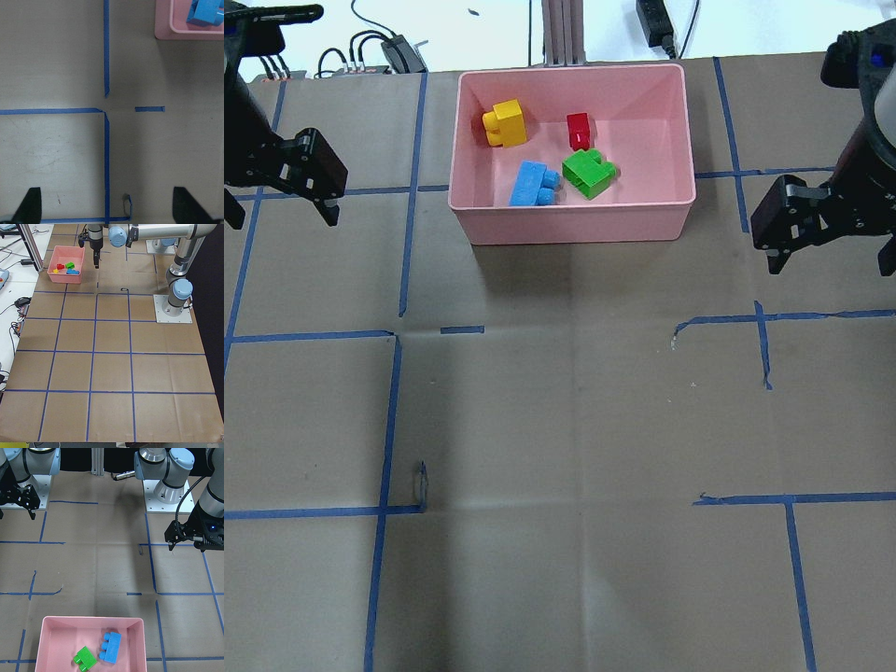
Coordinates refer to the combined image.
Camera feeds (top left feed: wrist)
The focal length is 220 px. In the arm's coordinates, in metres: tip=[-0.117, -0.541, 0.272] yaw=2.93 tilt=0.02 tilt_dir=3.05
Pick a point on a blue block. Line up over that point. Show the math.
Blue block: pixel (206, 10)
Spot straight below the gripper: (95, 126)
Offset right in the picture ~ 0.197 m
Offset up in the picture ~ 0.205 m
Picture right, in the arm's axes = (cos(yaw), sin(yaw)) = (cos(2.93), sin(2.93)) = (-0.978, 0.210)
Picture up, in the arm's axes = (-sin(yaw), cos(yaw)) = (-0.210, -0.978)
Move = offset right * picture right + offset up * picture up = 0.197 * (-0.978, 0.210) + 0.205 * (-0.210, -0.978) = (-0.236, -0.159) m
New position = tip + move = (-0.117, -0.541) + (-0.236, -0.159) = (-0.353, -0.700) m
Length of the move = sqrt((-0.236)**2 + (-0.159)**2) = 0.285 m
Lined up before moving (within 0.02 m)? 0.285 >= 0.02, so no
